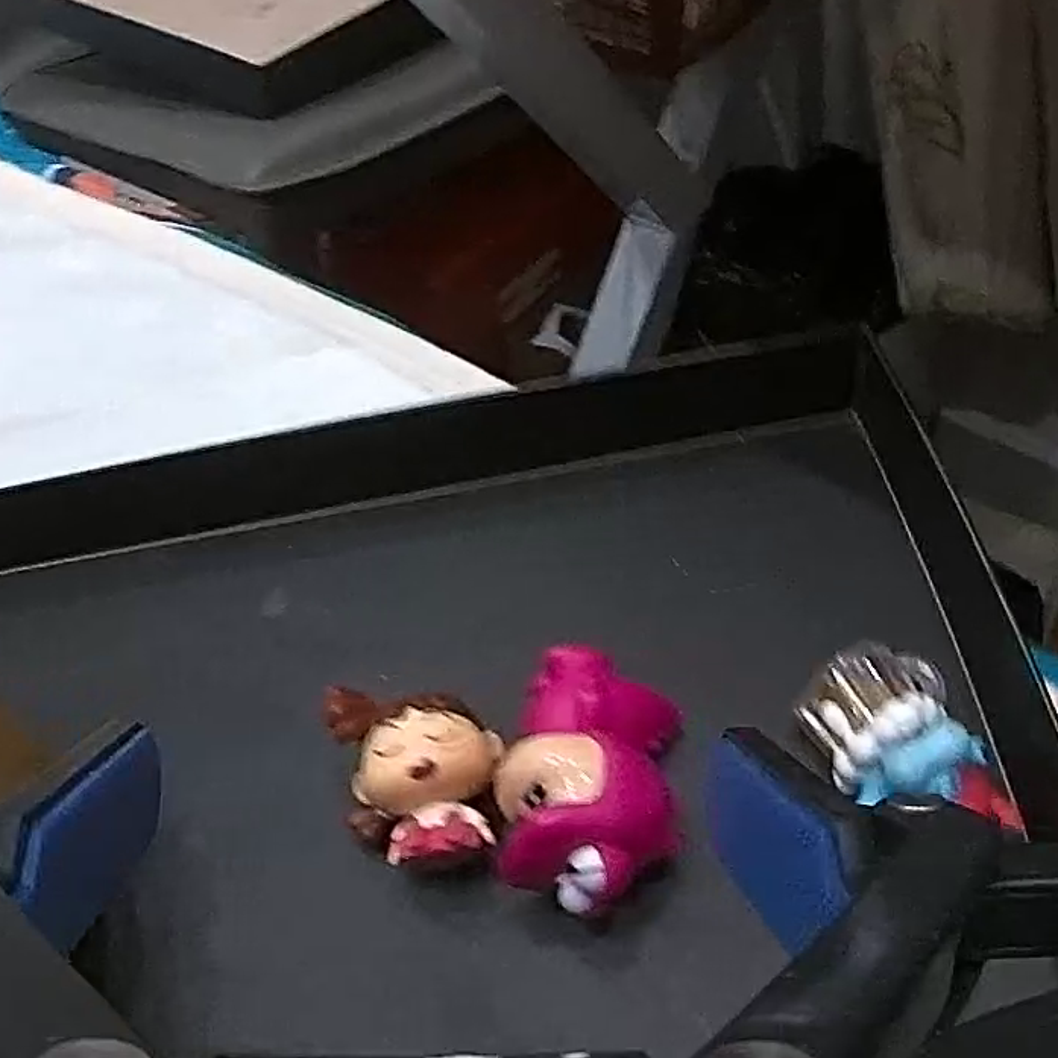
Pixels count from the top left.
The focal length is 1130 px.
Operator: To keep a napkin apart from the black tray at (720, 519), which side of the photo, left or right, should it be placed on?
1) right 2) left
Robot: 2
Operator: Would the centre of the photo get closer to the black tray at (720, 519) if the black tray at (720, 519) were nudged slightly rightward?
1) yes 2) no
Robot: 2
